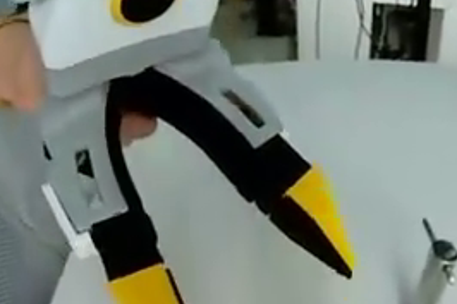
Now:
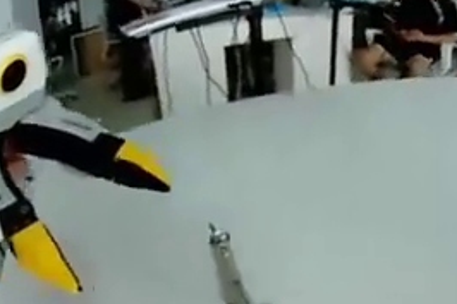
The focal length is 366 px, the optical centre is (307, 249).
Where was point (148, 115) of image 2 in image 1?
[283, 54]
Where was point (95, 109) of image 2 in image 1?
[227, 37]
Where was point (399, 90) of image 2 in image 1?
out of view
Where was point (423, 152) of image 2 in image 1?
out of view
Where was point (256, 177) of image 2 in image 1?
[437, 162]
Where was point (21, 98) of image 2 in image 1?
moved
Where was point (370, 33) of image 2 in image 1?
out of view
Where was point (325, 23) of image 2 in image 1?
out of view
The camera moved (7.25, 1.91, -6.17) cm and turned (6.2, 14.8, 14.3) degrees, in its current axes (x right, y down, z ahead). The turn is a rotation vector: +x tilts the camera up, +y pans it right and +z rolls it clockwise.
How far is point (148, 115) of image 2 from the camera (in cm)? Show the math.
Match in image 1: (283, 54)
Lens distortion: too large to triangulate
Estimated depth ≈ 254.6 cm
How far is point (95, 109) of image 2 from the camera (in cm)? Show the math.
Match in image 1: (227, 37)
Lens distortion: too large to triangulate
Estimated depth ≈ 286.6 cm
